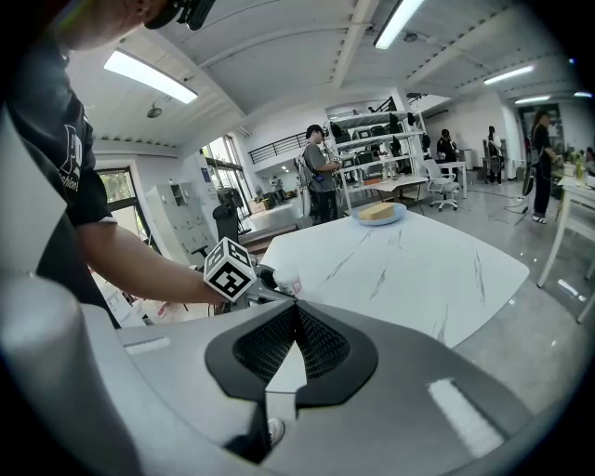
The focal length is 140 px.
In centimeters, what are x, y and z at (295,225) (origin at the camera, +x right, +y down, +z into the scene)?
(-8.1, -14.0, 305.2)

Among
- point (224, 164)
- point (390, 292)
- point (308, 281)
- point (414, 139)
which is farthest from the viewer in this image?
point (224, 164)

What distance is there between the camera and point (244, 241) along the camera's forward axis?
3059 millimetres

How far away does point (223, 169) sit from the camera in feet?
14.810

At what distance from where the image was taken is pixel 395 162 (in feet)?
10.399

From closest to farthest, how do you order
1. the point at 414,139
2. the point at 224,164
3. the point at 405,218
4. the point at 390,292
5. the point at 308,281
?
the point at 390,292, the point at 308,281, the point at 405,218, the point at 414,139, the point at 224,164

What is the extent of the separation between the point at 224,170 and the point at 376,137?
15.964 ft

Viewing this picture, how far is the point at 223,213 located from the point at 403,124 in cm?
401.7

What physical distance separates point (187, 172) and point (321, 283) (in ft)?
13.673

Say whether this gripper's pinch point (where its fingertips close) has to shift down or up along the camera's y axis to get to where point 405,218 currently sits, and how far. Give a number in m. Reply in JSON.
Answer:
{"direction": "up", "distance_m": 0.111}

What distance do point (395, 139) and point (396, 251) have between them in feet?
8.782

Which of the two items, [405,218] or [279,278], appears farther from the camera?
[405,218]

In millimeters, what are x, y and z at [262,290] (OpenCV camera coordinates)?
(-70, 113, 253)

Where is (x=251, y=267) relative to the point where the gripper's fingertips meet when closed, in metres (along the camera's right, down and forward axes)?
(-0.078, 0.011, 0.135)

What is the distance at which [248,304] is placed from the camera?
247mm

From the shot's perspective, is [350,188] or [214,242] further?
[214,242]

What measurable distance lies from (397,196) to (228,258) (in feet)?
7.255

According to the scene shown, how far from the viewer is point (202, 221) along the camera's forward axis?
2599 millimetres

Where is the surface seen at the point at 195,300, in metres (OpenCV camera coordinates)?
(-0.192, 0.128, 0.210)

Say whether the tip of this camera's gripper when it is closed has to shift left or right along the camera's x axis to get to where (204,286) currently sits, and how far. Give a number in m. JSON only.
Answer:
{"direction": "left", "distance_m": 0.167}

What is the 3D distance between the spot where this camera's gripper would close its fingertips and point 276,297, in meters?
0.170

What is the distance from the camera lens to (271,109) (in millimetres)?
2252

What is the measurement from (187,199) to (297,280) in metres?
3.015

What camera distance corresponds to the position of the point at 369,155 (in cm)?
215.3

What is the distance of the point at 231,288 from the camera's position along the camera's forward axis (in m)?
0.214

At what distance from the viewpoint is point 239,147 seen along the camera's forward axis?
4.565 m
